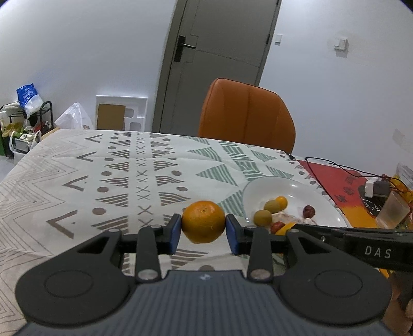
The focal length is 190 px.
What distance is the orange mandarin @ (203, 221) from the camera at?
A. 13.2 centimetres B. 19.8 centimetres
A.
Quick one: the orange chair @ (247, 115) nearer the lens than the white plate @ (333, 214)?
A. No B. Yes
A.
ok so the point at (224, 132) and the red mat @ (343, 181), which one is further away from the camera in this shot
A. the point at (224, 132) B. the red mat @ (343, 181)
A.
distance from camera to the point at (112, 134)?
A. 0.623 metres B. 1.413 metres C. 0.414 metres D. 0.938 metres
C.
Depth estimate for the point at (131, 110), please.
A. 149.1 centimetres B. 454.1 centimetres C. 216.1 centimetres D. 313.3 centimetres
A.
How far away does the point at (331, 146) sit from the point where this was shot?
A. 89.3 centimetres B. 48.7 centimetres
A.
